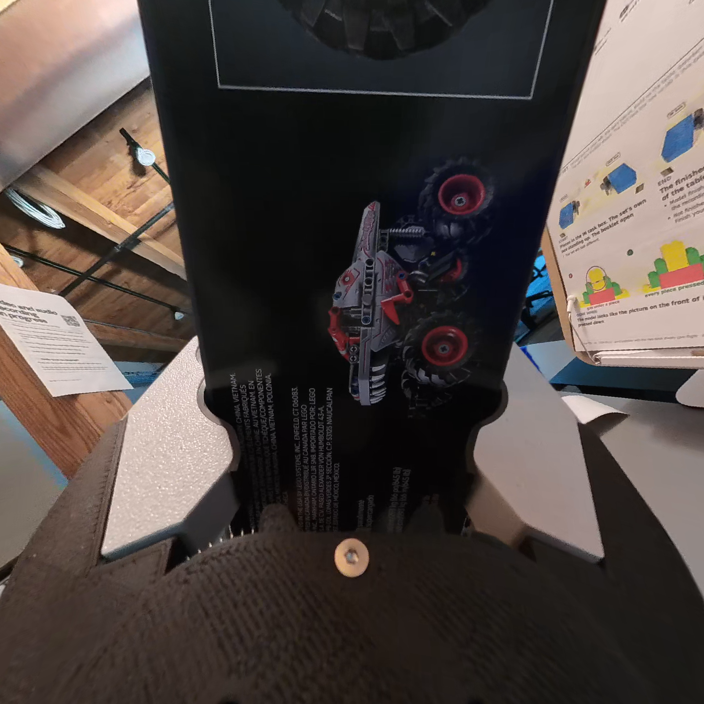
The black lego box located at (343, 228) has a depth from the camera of 7.2 centimeters.
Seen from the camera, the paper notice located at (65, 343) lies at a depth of 94.0 centimeters.
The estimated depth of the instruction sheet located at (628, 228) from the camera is 30.4 centimeters.
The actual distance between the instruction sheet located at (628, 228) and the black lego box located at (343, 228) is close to 38.2 centimeters.
